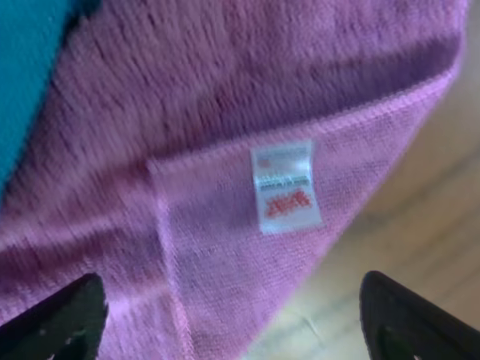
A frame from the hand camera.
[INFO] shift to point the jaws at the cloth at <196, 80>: Left: 1.0 cm and up: 5.7 cm
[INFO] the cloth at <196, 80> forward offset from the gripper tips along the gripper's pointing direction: 3.5 cm
